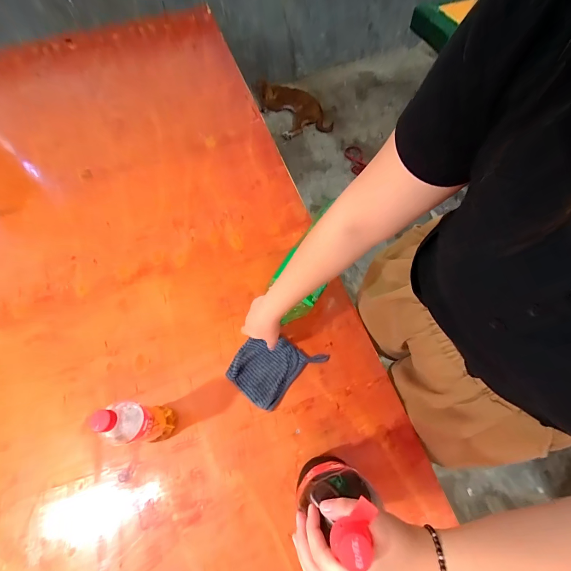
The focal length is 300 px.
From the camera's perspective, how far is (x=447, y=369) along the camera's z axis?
1.327ft

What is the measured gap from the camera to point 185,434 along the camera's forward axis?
0.60 meters

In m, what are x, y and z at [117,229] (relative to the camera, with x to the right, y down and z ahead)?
(-0.452, -0.151, 0.805)

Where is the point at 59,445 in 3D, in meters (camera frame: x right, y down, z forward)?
(-0.449, 0.319, 0.593)

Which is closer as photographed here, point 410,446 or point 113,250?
point 410,446

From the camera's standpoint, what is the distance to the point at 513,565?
26.6 cm

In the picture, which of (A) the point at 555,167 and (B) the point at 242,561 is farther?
(B) the point at 242,561

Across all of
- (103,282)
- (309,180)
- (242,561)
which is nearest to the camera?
(242,561)

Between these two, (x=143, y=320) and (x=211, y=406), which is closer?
(x=211, y=406)

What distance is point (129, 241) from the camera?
786 millimetres

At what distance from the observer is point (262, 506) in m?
0.54

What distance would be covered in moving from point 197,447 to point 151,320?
0.967ft

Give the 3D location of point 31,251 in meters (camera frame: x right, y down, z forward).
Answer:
(-0.672, -0.091, 0.790)

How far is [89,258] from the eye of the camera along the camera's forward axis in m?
0.77

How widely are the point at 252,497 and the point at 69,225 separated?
0.82 metres

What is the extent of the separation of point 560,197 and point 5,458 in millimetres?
938

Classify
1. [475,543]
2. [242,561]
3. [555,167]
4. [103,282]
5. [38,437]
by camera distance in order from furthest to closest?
[103,282] > [38,437] > [242,561] > [475,543] > [555,167]

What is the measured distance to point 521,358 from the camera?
10.32 inches

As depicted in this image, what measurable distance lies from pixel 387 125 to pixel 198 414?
5.512ft

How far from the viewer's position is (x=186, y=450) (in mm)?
586

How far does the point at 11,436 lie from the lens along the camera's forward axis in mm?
597

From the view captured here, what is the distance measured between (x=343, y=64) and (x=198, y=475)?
2249 millimetres

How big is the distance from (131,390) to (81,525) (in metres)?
0.23
